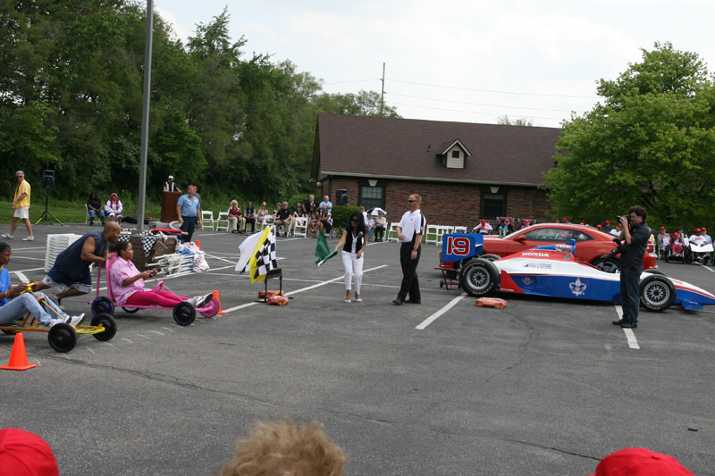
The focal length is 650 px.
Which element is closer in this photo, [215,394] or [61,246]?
[215,394]

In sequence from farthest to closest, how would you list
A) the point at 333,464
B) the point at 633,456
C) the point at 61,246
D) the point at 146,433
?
the point at 61,246 > the point at 146,433 > the point at 633,456 > the point at 333,464

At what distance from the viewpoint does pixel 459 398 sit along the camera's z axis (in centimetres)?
588

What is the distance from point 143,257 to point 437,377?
30.7ft

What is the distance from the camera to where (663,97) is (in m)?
30.5

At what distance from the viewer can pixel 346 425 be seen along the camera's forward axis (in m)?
5.00

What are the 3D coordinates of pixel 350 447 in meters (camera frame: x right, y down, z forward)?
(-0.05, 1.47, 4.55)

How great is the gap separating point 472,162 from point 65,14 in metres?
27.0

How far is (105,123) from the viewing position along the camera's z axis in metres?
44.2

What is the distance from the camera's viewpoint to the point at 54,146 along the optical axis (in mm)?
38625

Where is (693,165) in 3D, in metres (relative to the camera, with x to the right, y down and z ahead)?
(15.02, -3.24, 29.06)

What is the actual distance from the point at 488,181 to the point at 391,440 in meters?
36.7

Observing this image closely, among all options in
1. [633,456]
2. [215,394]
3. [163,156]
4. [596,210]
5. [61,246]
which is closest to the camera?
[633,456]

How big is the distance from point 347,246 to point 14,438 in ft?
31.9

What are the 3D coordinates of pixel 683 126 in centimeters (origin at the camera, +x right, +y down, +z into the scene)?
(1520, -521, 3030)

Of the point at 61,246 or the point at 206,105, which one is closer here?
the point at 61,246

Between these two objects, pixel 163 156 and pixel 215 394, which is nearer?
pixel 215 394

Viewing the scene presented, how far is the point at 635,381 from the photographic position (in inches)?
269

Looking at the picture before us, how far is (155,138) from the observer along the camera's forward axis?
51844 mm

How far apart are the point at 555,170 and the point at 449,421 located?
3340 centimetres

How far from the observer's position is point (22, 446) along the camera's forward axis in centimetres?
175

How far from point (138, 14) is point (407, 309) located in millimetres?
50937

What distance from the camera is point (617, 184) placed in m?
31.1
